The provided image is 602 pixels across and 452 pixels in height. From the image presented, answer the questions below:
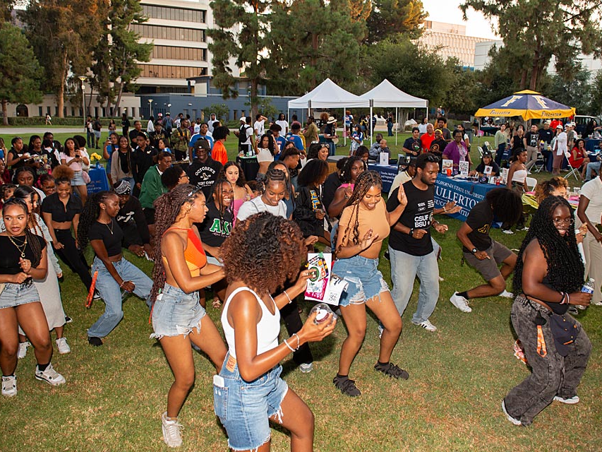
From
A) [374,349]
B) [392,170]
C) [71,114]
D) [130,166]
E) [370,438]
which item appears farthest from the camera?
[71,114]

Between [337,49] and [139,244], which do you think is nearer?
[139,244]

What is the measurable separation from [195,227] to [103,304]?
344 cm

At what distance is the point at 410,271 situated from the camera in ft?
18.9

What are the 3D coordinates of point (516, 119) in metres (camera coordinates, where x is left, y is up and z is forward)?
(-18.52, 9.17, 46.65)

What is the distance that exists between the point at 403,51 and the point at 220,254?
46725 millimetres

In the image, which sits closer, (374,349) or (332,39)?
(374,349)

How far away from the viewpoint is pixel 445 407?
4.82 meters

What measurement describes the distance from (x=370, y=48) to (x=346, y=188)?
56848 mm

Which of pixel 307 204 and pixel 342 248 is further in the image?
pixel 307 204

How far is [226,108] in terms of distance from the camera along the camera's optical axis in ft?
164

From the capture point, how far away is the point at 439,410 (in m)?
4.78

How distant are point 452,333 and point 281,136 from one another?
1252cm

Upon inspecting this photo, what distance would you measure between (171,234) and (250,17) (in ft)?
130

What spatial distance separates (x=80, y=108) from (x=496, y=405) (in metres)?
72.4

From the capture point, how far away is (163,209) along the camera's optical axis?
417 centimetres

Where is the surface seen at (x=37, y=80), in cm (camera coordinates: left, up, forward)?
(2848, 1565, 5819)

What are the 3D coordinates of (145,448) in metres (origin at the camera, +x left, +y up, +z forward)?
(1.23, -1.77, 4.30)

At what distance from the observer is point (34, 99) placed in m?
54.5

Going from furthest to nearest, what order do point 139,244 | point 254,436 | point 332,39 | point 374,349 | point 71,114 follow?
1. point 71,114
2. point 332,39
3. point 139,244
4. point 374,349
5. point 254,436

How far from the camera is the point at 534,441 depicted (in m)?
4.33

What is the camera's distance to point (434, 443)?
433 cm

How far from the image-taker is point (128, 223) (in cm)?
709
